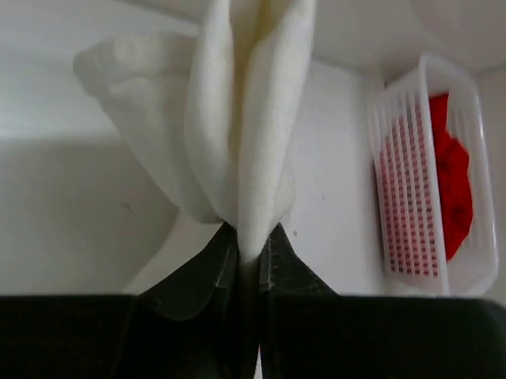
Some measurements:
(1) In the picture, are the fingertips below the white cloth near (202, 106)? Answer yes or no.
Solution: yes
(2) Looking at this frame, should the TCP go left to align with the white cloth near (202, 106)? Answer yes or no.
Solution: yes
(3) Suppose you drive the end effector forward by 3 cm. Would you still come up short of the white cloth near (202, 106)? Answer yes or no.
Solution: no
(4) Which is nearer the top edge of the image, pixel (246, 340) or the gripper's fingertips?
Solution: the gripper's fingertips
